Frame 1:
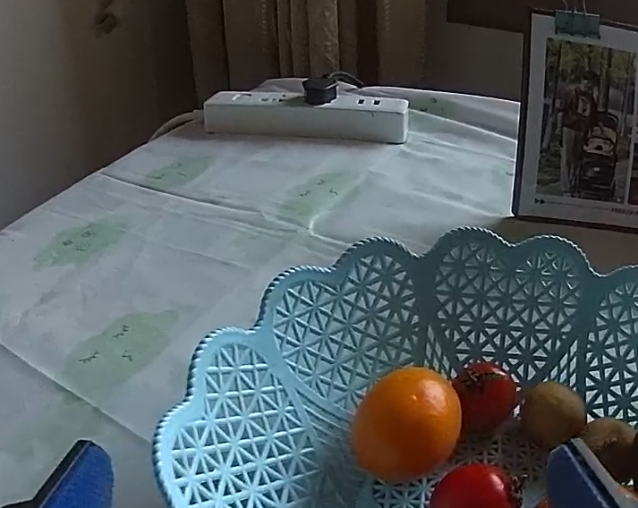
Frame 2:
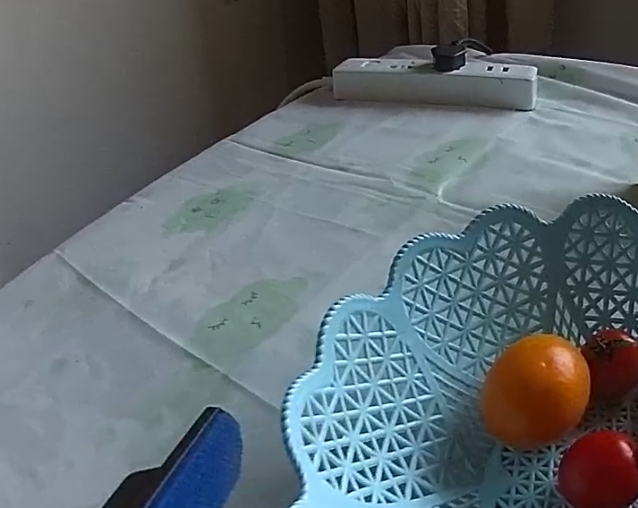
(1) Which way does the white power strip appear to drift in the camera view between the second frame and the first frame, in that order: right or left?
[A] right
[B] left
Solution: B
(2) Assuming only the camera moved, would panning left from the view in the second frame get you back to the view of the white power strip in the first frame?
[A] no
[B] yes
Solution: A
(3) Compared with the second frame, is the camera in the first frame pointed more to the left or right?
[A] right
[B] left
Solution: A
